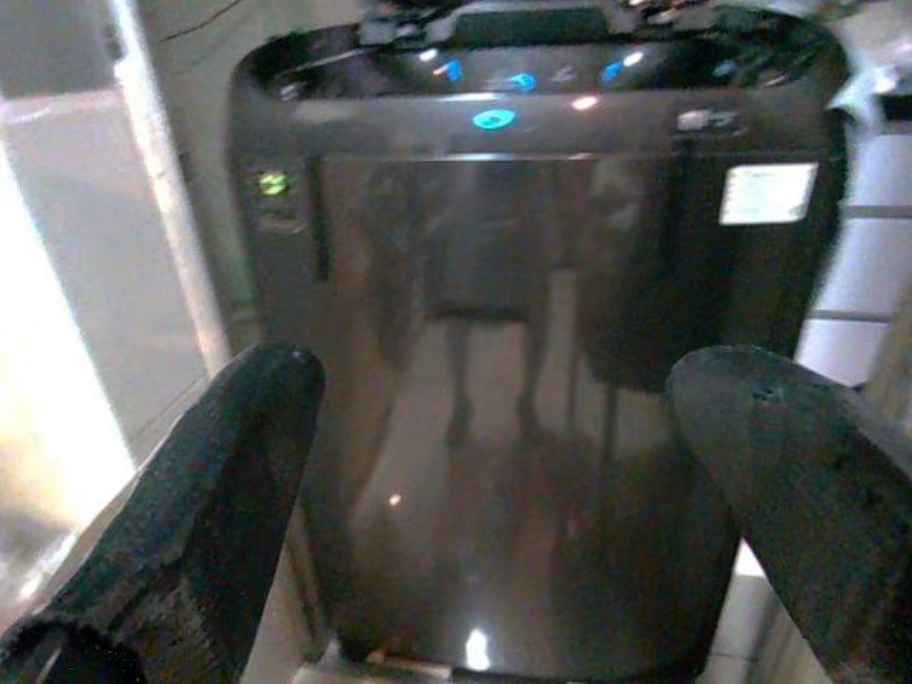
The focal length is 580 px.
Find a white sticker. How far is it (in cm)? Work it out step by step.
Pixel: (768, 193)
Endpoints: (723, 195), (811, 192)
Apparent span = √((811 − 723)² + (195 − 192)²) = 88 px
Actual span ≈ 6.6 cm
Depth = focal length × actual span ÷ apparent span = 580 × 6.6 ÷ 88 = 43.5 cm
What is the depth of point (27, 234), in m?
0.43
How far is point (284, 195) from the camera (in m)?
0.53
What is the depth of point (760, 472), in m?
0.08
